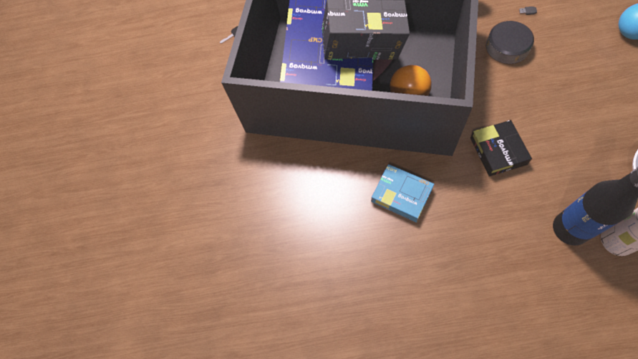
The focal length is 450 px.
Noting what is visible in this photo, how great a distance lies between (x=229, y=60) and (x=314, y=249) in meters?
0.354

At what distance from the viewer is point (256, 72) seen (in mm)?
885

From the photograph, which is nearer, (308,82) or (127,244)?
(308,82)

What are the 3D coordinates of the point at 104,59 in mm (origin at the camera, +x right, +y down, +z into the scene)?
(-474, -267, 1007)

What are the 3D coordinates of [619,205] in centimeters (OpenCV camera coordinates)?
(40.4, 3.5, 61.3)

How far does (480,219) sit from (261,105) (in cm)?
43.0

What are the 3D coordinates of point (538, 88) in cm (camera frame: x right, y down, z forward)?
(42.5, -17.6, 88.1)

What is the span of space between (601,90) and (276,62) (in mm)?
641

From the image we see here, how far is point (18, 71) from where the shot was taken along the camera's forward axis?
101.6 cm

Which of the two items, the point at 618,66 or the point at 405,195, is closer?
the point at 405,195

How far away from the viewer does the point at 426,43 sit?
94.3 centimetres

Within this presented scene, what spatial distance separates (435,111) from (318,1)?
1.021 feet

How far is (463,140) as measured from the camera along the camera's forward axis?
853 millimetres

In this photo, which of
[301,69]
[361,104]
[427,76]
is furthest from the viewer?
[427,76]

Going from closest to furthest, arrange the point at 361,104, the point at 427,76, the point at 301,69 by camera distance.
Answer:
the point at 361,104 → the point at 301,69 → the point at 427,76

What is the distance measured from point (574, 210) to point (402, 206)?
10.33 inches

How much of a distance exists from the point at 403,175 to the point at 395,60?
10.55 inches

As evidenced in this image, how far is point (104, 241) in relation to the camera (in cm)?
83.8

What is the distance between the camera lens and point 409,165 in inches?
33.17

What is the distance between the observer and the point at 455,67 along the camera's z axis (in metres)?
0.874

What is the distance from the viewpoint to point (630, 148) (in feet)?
2.680

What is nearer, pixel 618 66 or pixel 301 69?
pixel 301 69

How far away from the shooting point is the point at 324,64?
0.789 m
